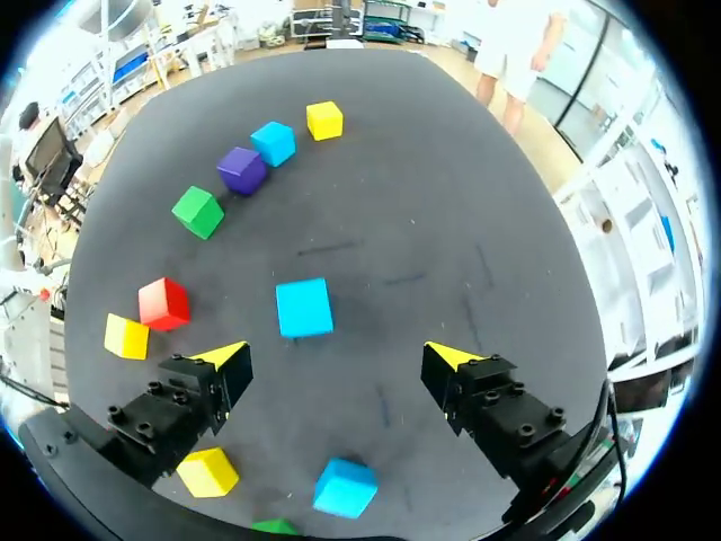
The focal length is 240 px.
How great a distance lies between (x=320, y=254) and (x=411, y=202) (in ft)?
0.309

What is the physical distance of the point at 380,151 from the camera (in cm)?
22.7

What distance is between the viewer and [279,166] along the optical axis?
0.705 ft

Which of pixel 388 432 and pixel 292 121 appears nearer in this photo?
pixel 388 432

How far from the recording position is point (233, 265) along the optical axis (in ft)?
0.571

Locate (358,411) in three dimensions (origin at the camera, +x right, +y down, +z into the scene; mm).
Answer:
(9, 101, 137)

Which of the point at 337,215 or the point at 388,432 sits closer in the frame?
the point at 388,432

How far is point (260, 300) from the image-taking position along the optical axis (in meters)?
0.165

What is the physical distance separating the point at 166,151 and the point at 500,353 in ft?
1.446

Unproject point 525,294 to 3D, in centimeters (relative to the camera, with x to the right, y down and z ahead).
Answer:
(16.7, 3.0, 17.2)

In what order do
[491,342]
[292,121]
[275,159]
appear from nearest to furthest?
[491,342], [275,159], [292,121]

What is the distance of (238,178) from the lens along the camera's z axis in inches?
7.00

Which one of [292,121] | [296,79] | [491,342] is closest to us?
[491,342]

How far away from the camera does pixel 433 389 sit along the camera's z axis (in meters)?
0.088

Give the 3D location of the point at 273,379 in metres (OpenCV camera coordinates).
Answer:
(-0.049, 0.080, 0.143)

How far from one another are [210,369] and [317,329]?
71 mm

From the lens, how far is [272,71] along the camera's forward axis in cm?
31.6

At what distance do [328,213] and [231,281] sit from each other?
95 mm

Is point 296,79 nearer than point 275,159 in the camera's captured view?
No

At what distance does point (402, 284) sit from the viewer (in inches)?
6.82

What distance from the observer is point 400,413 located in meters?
0.137

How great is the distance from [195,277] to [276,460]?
0.155m

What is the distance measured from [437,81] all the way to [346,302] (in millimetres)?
429
